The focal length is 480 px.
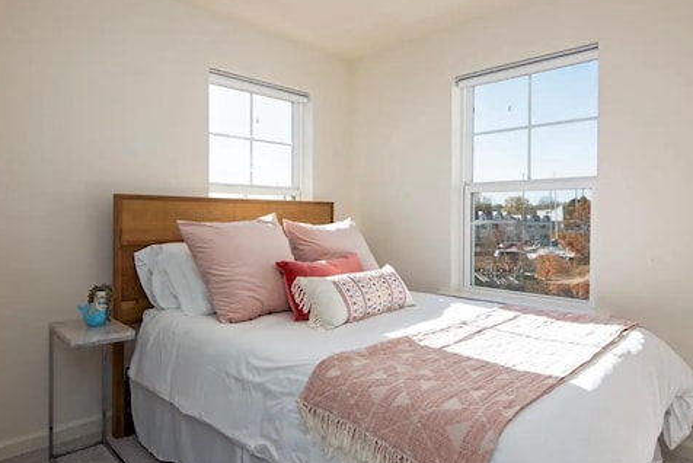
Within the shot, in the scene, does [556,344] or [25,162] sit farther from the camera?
[25,162]

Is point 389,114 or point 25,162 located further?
point 389,114

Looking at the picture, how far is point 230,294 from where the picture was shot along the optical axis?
215cm

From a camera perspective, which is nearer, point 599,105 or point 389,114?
point 599,105

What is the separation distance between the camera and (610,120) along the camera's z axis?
249 cm

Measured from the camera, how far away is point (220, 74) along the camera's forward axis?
9.59 feet

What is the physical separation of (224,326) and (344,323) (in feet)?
1.67

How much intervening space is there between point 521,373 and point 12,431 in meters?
2.27

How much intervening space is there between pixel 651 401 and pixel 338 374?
104 centimetres

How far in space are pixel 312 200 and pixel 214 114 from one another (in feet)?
3.03

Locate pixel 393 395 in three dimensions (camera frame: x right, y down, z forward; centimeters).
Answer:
(13, 45, 132)

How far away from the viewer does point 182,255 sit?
2354 millimetres

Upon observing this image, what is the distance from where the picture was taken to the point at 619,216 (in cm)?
248

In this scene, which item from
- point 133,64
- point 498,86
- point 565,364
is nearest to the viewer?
point 565,364

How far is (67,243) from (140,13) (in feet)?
4.23

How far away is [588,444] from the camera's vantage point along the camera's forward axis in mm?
1170

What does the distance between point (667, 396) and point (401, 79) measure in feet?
7.96

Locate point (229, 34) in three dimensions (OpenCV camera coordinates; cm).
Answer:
(-73, -123, 292)

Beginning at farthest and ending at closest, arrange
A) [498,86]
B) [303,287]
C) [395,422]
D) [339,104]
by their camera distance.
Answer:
[339,104] → [498,86] → [303,287] → [395,422]

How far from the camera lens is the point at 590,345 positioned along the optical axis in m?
1.74

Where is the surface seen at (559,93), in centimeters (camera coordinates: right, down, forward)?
(122, -79, 277)

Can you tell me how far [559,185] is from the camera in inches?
109

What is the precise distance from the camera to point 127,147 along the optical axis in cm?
252
